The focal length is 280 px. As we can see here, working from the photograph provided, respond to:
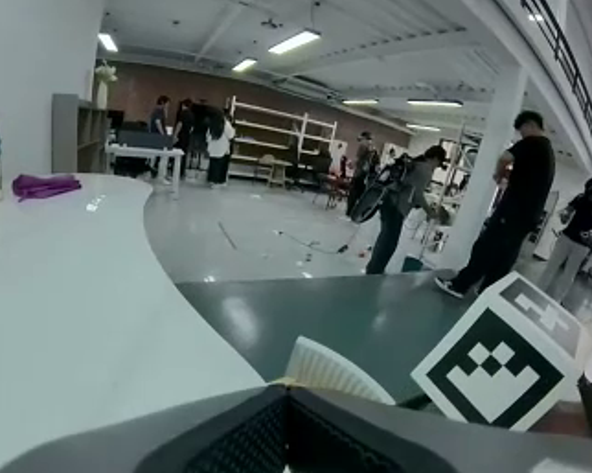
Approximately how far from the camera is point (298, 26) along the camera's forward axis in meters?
3.298

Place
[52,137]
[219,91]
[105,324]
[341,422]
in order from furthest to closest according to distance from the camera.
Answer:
1. [219,91]
2. [52,137]
3. [105,324]
4. [341,422]

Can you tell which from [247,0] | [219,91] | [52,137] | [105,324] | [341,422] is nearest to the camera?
[341,422]

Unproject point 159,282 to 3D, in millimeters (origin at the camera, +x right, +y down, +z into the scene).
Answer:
(-176, 58, 328)

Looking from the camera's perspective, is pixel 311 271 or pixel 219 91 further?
pixel 219 91

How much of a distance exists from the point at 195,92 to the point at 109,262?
18.807ft

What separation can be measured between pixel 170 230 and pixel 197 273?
98.3 centimetres

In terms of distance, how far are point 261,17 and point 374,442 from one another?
4.288 meters

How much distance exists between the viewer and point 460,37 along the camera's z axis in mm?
2471

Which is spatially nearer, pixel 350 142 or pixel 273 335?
pixel 273 335

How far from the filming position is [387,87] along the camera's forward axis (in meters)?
4.984

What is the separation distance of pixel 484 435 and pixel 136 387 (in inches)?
8.96

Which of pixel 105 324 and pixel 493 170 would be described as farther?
pixel 493 170

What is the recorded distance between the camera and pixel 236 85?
5044 mm

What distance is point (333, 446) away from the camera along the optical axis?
74 mm

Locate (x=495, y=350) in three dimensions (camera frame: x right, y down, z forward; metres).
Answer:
(0.105, 0.058, 0.121)

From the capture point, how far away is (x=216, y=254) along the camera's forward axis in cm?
268.4

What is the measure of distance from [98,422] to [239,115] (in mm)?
5800

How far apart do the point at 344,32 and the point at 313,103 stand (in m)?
2.040

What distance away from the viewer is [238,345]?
132.4cm

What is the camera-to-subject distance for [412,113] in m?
5.139

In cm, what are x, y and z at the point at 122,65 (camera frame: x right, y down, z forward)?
(-339.9, -346.6, 446.5)

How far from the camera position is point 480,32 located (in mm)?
1964
